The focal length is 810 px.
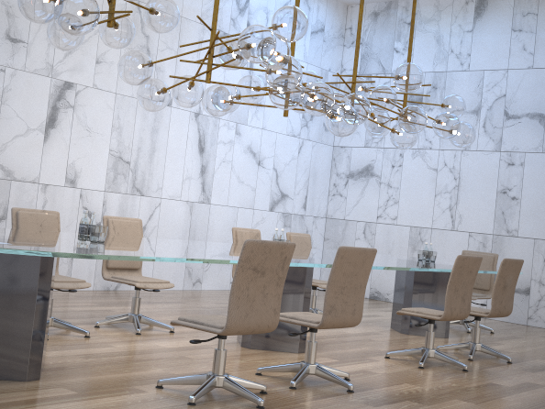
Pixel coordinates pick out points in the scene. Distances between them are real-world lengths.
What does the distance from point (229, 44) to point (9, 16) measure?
3312mm

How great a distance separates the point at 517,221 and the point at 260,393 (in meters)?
7.79

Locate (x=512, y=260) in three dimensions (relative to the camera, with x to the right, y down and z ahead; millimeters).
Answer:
(2285, 535, 7869)

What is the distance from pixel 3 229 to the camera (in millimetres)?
5966

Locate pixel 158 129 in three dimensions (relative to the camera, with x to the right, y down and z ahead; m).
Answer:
(-1.53, -1.00, 10.82)

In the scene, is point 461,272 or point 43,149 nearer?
point 461,272

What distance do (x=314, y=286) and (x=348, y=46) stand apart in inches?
233

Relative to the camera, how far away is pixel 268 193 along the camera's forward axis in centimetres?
1280

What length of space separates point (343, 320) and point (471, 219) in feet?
23.9

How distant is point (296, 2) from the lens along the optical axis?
7253mm

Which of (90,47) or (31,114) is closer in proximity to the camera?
(31,114)

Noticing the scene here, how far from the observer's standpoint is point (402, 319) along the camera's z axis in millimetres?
9297

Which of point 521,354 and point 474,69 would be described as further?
point 474,69

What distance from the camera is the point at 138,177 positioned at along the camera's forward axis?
10.6 metres

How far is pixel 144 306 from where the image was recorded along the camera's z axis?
911 centimetres

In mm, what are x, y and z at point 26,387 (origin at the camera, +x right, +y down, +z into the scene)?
(-1432, 1063, 4721)

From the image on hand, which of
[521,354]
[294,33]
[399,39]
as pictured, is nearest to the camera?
[294,33]

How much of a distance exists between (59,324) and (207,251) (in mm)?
1561

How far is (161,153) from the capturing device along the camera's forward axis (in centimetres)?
1090

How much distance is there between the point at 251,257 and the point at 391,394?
5.48 ft

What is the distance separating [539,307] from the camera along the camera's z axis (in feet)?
38.7

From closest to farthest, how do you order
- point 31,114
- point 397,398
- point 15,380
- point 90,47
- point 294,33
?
point 15,380 < point 397,398 < point 294,33 < point 31,114 < point 90,47

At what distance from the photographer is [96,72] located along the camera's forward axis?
32.6ft
